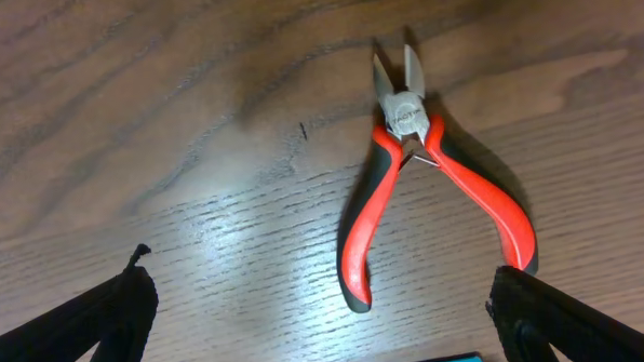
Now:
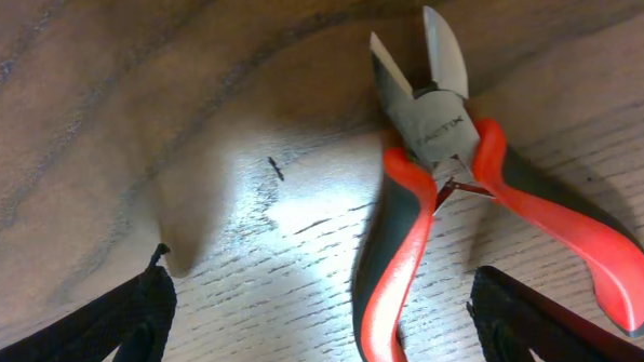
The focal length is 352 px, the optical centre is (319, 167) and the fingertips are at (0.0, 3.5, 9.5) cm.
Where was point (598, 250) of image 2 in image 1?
[507, 219]
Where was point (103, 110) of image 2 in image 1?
[204, 77]
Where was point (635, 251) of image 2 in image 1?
[528, 223]
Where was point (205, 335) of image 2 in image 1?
[227, 255]
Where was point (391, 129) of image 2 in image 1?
[379, 113]
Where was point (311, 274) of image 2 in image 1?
[312, 213]
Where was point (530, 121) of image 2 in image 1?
[462, 122]
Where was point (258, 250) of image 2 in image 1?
[280, 190]
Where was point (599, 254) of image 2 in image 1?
[507, 222]
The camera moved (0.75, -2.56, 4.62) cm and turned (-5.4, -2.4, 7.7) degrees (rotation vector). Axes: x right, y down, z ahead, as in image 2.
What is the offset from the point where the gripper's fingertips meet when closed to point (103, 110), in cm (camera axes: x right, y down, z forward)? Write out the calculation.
Match in image 1: (204, 77)
Lens distortion: small
Without the rotation = (204, 77) rotated by (5.4, 2.4, -7.7) degrees = (204, 58)
Shift in x = 204 - 103 = 101 px
Pixels from centre = 204 - 319 = -115 px
Depth = (focal length * move right - pixels from centre * move ahead) / shift = (352 * 0.75 - (-115) * 4.62) / 101 = (264 - (-531.3)) / 101 = 795.3 / 101 = 7.9 cm
Right of the camera = (x - centre x) * depth / focal length = (103 - 319) * 7.9 / 352 = -4.8 cm
Down from the camera = (y - centre y) * depth / focal length = (110 - 167) * 7.9 / 352 = -1.3 cm
Offset = (right, down, depth) - fingertips = (-4.8, -1.3, 7.9) - (0.0, 3.5, 9.5) = (-4.8, -4.8, -1.6) cm
Between the fingers? no
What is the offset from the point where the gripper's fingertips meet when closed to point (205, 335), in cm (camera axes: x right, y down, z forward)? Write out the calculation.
Match in image 1: (227, 255)
Lens distortion: small
Without the rotation = (227, 255) rotated by (5.4, 2.4, -7.7) degrees = (254, 230)
Shift in y = 230 - 335 = -105 px
Pixels from centre = 230 - 167 = 63 px
Depth = (focal length * move down - pixels from centre * move ahead) / shift = (352 * (-2.56) - 63 * 4.62) / (-105) = (-901.12 - 291.06) / (-105) = -1192.18 / (-105) = 11.4 cm
Right of the camera = (x - centre x) * depth / focal length = (205 - 319) * 11.4 / 352 = -3.7 cm
Down from the camera = (y - centre y) * depth / focal length = (335 - 167) * 11.4 / 352 = 5.4 cm
Offset = (right, down, depth) - fingertips = (-3.7, 5.4, 11.4) - (0.0, 3.5, 9.5) = (-3.7, 1.9, 1.9) cm
Between the fingers? no
